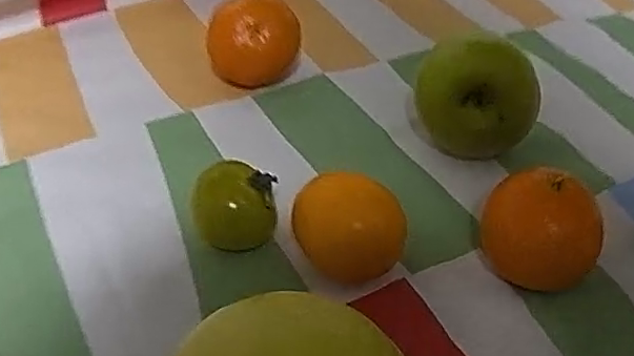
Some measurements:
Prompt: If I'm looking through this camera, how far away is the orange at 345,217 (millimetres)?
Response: 191

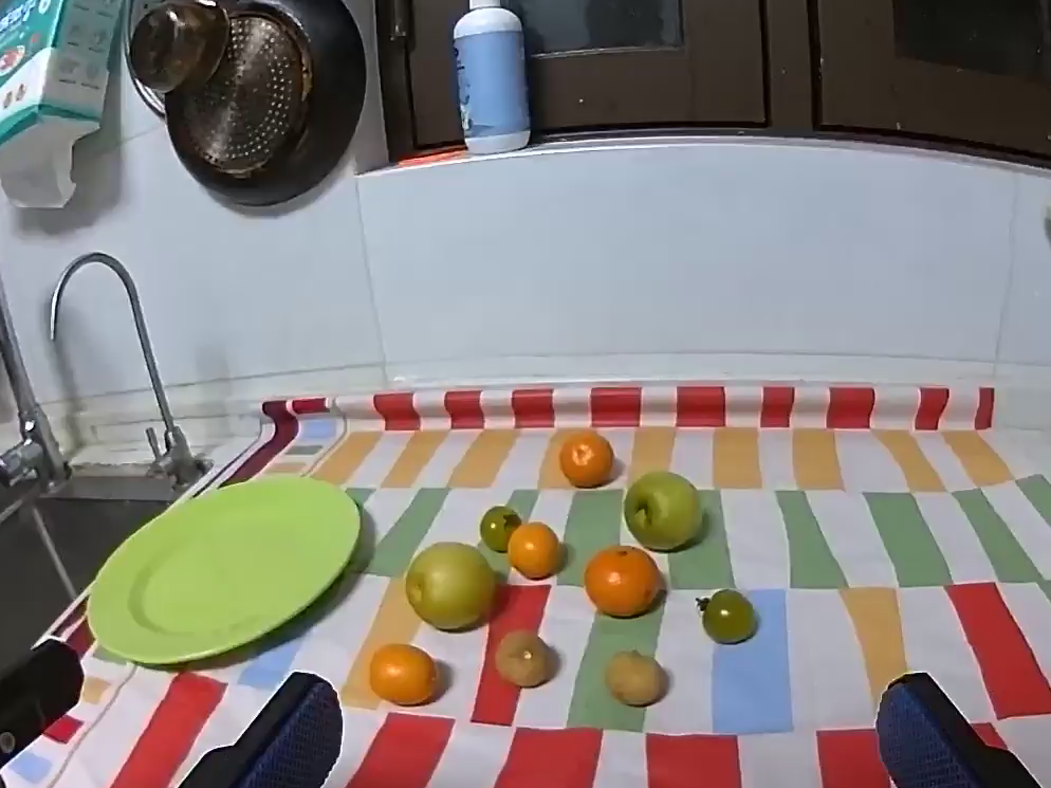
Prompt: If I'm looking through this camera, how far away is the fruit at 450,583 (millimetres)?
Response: 342

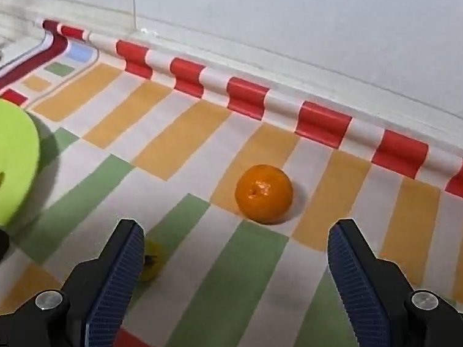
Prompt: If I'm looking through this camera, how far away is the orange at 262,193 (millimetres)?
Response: 251

